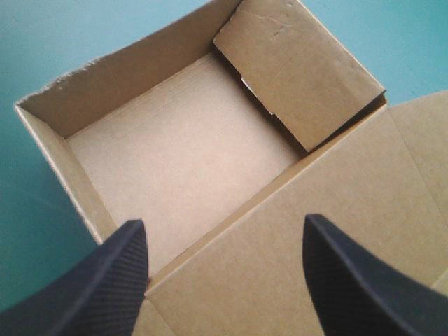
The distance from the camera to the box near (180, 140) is 40.1 centimeters.
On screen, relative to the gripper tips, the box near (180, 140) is higher.
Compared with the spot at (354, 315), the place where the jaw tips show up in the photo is higher.
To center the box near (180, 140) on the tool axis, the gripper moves 4.6 centimeters to the left and 5.9 centimeters down.
